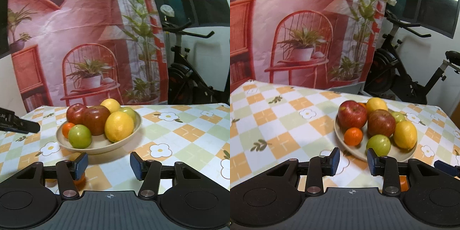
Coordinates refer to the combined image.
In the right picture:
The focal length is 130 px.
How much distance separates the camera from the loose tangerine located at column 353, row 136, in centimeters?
24.6
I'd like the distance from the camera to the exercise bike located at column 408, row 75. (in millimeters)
930
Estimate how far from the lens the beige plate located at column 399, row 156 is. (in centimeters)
25.0
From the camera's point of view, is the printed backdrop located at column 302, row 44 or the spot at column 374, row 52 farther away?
spot at column 374, row 52
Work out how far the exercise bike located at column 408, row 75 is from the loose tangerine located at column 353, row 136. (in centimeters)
90.9
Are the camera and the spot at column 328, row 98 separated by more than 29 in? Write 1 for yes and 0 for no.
0
